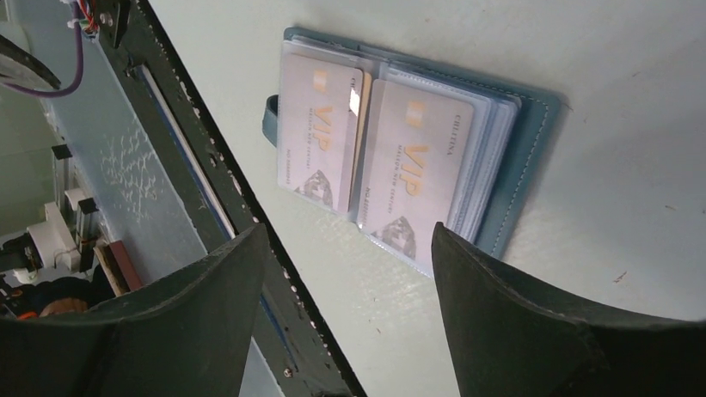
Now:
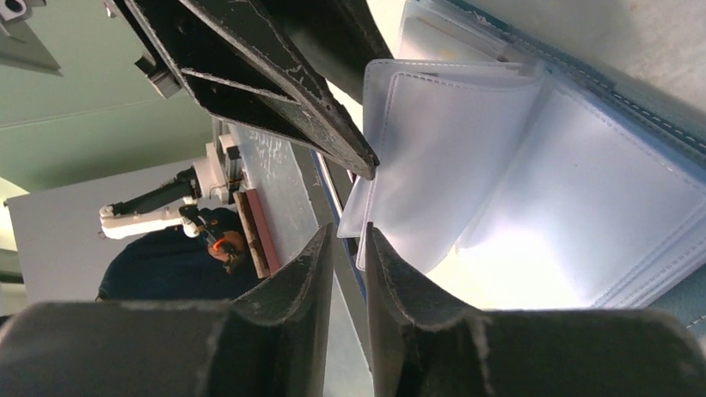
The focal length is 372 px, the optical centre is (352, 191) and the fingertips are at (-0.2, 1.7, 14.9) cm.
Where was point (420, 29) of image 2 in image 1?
[296, 60]
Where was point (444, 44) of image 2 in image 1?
[315, 66]
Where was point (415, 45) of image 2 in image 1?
[294, 72]
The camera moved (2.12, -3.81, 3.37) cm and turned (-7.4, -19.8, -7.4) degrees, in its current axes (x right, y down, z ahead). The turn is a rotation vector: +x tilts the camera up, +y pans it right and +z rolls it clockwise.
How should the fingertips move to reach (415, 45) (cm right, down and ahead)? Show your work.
Same point in image 1: (294, 72)
Lens distortion: small
Corrected for the turn = (294, 72) rotated by (7.4, 19.8, 7.4) degrees = (444, 16)
Shift in x = 444 - 415 = 29 px
Pixels from centre = 444 - 352 = 92 px
Depth = (focal length · move right - pixels from centre · move ahead) / shift = (372 · 2.12 - 92 · 3.37) / 29 = (788.64 - 310.04) / 29 = 478.6 / 29 = 16.5 cm
Right of the camera = (x - centre x) · depth / focal length = (415 - 352) · 16.5 / 372 = 2.8 cm
Down from the camera = (y - centre y) · depth / focal length = (45 - 191) · 16.5 / 372 = -6.5 cm
From the fingertips = (right, down, depth) - fingertips = (2.8, -6.5, 16.5) - (-0.2, 1.7, 14.9) = (3.0, -8.2, 1.6) cm
Between the fingers? no
